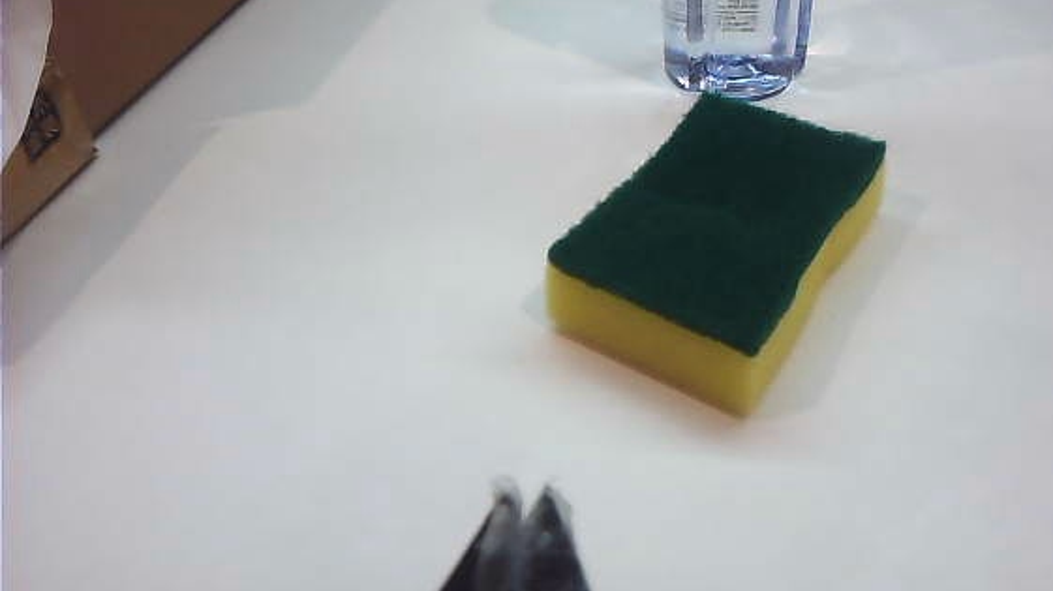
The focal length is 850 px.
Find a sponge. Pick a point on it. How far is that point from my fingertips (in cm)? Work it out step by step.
Where the fingertips would meet: at (531, 504), depth ≈ 9.6 cm
Sponge: at (695, 272), depth ≈ 24.4 cm
Forward = object depth - fingertip depth = 24.4 - 9.6 = 14.8 cm
Right of the fingertips ≈ 3.3 cm
Down from the fingertips ≈ -0.8 cm
Straight-line distance = √(forward² + right² + down²) = √(14.8² + 3.3² + (-0.8)²) = 15.2 cm
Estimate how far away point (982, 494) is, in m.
0.21
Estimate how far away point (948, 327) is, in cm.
25.6
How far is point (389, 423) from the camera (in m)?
0.24
